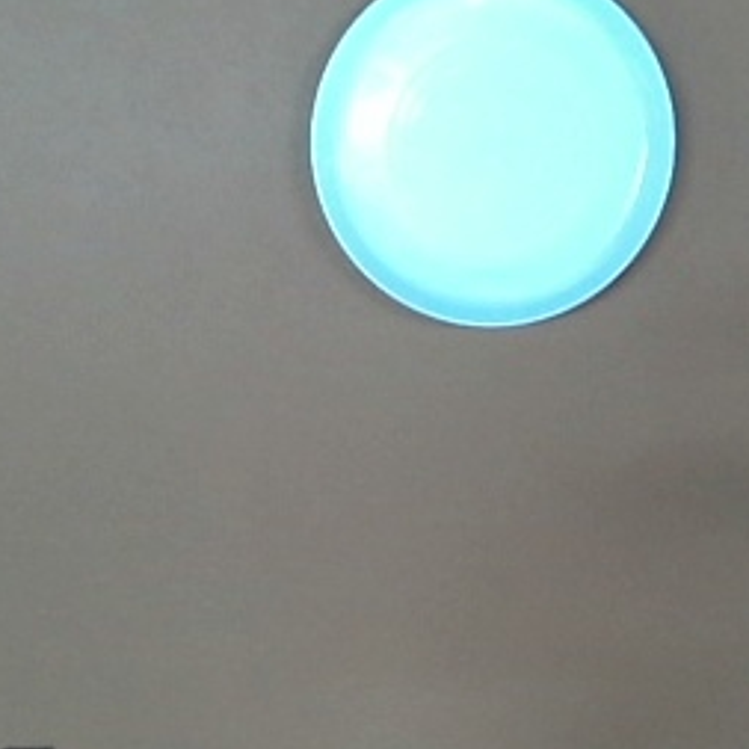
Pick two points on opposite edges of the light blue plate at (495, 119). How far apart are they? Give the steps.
Real span ≈ 18.5 cm
Edge pixels: (312, 140), (673, 140)
Span in pixels = 673 − 312 = 361 px
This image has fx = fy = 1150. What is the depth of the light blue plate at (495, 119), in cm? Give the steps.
Distance from the camera = focal length × real span / span in pixels = 1150 × 18.5 / 361 = 58.9 cm
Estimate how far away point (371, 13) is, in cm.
57.9
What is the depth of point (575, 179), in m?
0.60
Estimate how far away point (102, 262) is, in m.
0.62
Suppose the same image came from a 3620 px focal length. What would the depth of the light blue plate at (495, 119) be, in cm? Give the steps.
Distance from the camera = focal length × real span / span in pixels = 3620 × 18.5 / 361 = 185.5 cm
